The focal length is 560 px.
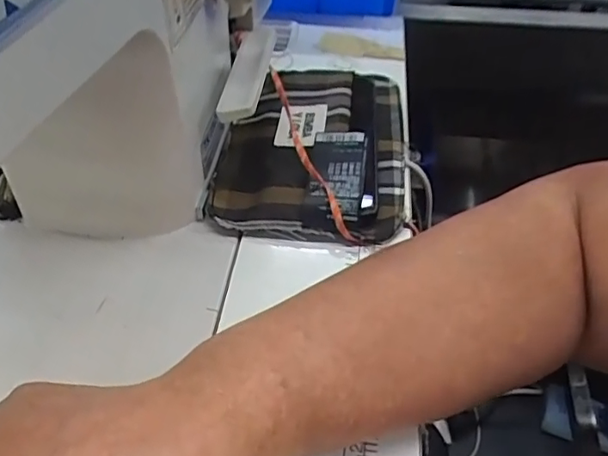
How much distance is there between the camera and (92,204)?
32.9 centimetres

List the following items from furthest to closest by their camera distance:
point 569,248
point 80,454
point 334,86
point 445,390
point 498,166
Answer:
point 498,166 > point 334,86 > point 569,248 > point 445,390 > point 80,454

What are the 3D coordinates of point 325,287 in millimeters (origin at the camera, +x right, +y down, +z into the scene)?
(10, 28, 259)

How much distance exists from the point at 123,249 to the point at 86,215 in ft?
0.097

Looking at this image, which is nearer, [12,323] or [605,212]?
[605,212]

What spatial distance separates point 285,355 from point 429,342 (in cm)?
6.5

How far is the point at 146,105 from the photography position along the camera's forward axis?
290 millimetres

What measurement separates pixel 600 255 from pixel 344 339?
0.449 feet

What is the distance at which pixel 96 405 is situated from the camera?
0.201 m

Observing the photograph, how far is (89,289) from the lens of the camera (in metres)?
0.317

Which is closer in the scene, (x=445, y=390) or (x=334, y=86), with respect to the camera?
(x=445, y=390)

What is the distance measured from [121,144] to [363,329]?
0.544 ft

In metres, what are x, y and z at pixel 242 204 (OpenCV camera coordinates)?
(-0.040, -0.015, 0.361)

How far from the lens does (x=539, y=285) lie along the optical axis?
263 millimetres

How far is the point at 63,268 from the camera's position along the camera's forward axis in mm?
329

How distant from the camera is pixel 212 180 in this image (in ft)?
1.227

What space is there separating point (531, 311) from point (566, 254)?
0.034m

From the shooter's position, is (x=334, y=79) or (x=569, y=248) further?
(x=334, y=79)

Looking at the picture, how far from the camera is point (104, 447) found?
0.597ft

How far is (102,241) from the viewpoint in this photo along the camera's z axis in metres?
0.347

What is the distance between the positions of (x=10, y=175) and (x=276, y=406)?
0.731 ft

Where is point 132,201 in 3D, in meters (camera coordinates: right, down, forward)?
(-0.100, -0.015, 0.323)

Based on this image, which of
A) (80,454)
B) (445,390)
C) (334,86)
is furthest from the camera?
(334,86)
